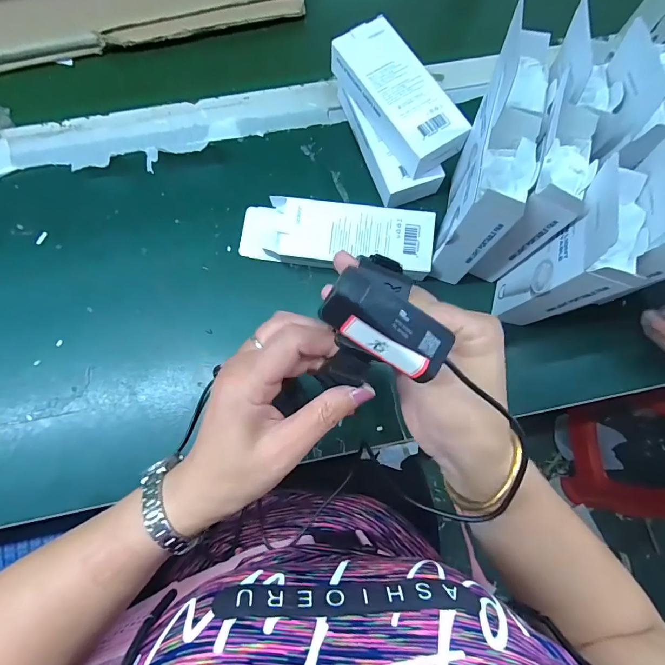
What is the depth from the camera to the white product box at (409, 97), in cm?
41.2
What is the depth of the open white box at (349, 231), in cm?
42.3
